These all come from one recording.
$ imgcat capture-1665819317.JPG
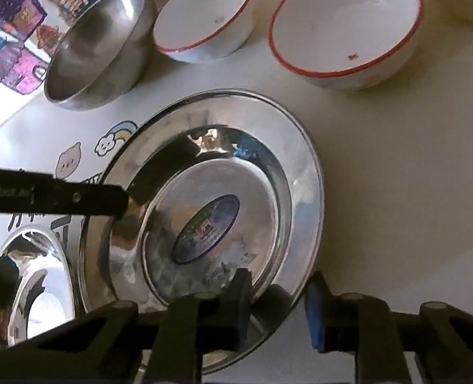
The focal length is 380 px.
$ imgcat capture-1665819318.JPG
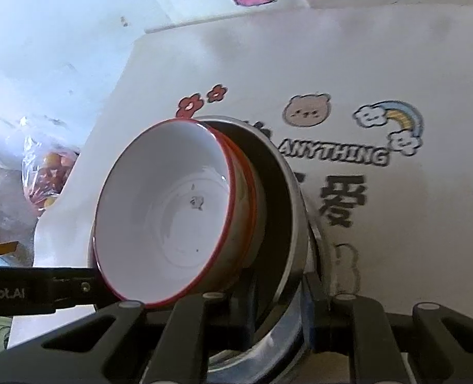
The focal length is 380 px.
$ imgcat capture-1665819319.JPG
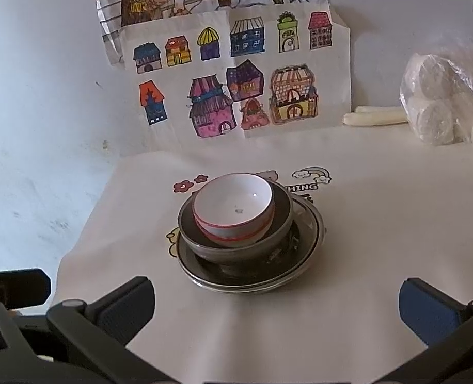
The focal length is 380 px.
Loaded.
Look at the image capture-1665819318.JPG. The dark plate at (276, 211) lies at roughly 142 millimetres from the camera.
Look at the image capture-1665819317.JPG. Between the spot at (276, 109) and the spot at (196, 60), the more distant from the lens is the spot at (196, 60).
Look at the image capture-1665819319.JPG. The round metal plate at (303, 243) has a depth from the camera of 408 millimetres.
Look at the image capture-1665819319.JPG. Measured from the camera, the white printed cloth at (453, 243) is 387 millimetres away.
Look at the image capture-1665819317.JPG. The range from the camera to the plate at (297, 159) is 161 millimetres.
